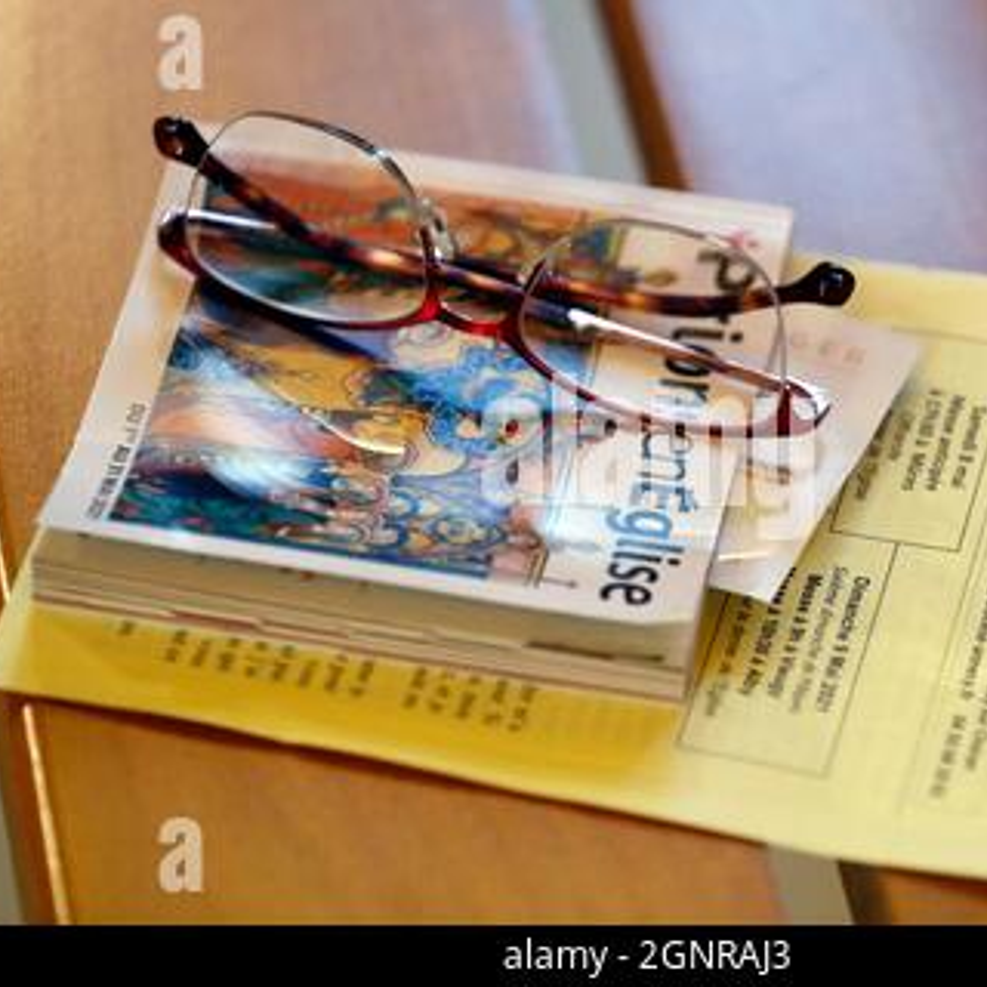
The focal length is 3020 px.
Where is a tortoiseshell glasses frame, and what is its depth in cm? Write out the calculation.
Pixel: (501, 288)
Opposite edges: (161, 152), (828, 399)
Apparent size = sqrt((828 - 161)**2 + (399 - 152)**2) = 711 px
Actual size ~ 14.9 cm
Distance from the camera = focal length * actual size / apparent size = 3020 * 14.9 / 711 = 63.3 cm
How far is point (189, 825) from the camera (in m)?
0.563
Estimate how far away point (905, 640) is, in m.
0.585
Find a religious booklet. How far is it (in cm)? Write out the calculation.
Pixel: (396, 470)
Opposite edges: (63, 470), (846, 470)
Apparent size = 846 - 63 = 783 px
Actual size ~ 15.3 cm
Distance from the camera = focal length * actual size / apparent size = 3020 * 15.3 / 783 = 59.0 cm
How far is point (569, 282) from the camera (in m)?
0.637
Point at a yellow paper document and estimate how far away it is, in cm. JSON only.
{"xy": [886, 627], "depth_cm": 58.7}
